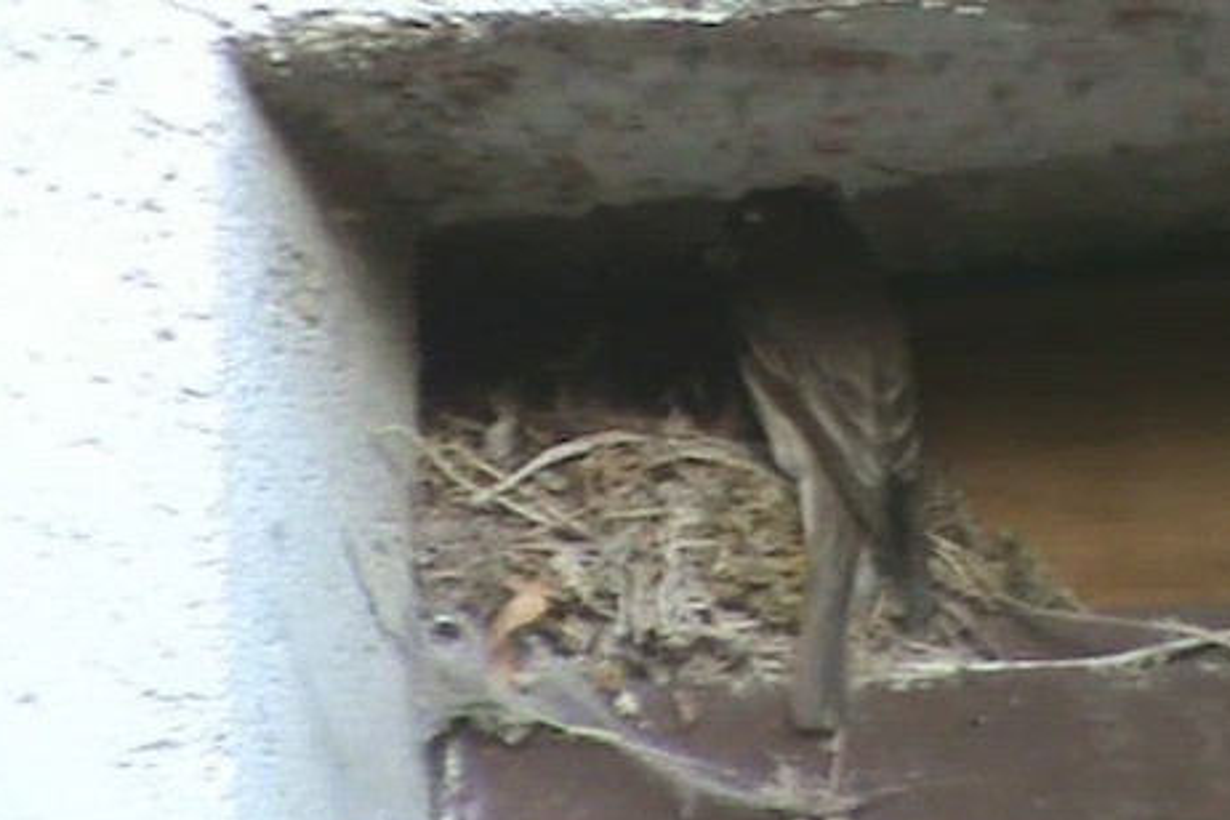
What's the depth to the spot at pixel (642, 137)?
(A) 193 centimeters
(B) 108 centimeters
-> B
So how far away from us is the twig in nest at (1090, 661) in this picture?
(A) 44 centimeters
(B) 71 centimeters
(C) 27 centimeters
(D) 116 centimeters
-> D
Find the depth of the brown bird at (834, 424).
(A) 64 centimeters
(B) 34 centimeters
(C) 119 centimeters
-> C
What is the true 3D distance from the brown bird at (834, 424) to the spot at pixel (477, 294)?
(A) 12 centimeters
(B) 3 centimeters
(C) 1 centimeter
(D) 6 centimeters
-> A
